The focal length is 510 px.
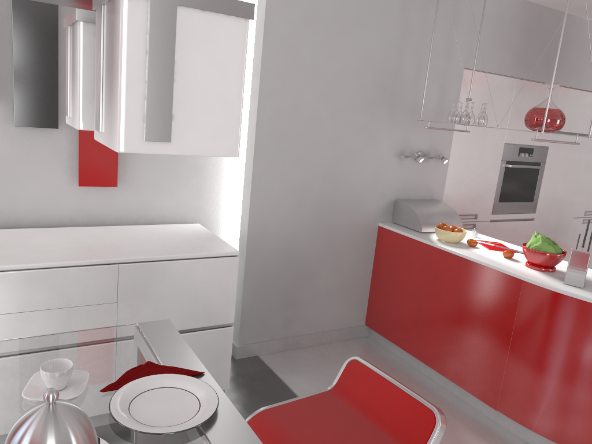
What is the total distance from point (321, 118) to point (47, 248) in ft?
5.76

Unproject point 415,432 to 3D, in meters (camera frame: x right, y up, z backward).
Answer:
(0.33, -0.58, -1.42)

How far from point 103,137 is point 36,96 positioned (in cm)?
249

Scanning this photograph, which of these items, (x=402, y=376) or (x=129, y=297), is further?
(x=402, y=376)

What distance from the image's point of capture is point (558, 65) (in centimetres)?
429

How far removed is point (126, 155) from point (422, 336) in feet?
7.07

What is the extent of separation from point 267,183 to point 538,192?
107 inches

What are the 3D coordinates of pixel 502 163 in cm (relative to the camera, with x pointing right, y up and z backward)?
(170, 48, -423)

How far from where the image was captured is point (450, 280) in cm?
313

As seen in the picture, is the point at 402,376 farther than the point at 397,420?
Yes

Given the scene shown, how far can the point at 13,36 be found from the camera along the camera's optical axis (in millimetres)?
2450

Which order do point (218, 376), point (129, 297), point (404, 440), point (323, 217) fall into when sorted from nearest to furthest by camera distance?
point (404, 440), point (129, 297), point (218, 376), point (323, 217)

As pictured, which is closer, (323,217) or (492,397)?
(492,397)

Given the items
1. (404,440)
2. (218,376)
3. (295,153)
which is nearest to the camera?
(404,440)

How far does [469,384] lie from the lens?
119 inches

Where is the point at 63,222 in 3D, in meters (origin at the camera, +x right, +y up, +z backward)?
(-1.28, 0.00, -2.82)

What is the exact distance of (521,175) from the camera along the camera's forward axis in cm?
438

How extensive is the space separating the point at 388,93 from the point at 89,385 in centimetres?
287

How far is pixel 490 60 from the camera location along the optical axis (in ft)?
12.7

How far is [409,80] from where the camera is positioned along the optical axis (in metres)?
3.53

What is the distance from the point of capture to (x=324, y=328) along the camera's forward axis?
12.0 feet

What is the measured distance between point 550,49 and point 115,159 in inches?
139

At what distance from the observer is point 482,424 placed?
288 cm
